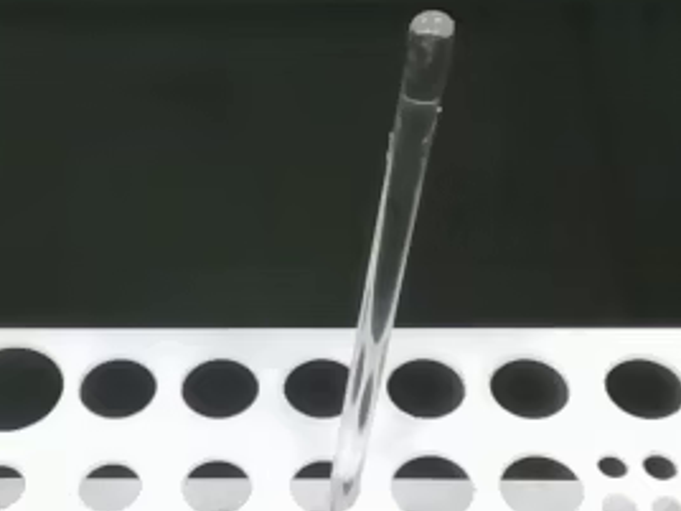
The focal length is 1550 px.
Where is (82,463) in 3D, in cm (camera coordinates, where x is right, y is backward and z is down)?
(-6.9, -40.9, 5.6)

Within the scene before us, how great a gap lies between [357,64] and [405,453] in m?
0.273

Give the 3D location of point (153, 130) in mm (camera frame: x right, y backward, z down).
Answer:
(-75, -621, -50)

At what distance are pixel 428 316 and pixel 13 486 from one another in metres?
0.195

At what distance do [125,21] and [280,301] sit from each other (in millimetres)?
170

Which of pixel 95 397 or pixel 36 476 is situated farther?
pixel 95 397

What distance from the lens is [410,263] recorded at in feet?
1.900

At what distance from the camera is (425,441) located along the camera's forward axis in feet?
1.364

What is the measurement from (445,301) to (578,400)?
5.76 inches

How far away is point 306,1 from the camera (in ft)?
2.223

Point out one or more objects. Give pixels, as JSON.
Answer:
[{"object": "glass rod", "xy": [382, 316]}]

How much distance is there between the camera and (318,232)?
23.16 inches

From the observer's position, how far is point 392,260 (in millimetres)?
335

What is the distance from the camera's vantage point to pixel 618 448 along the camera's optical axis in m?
0.416

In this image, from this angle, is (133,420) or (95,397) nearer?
(133,420)

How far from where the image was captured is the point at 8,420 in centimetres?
43.8

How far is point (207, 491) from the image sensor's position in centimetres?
42.0
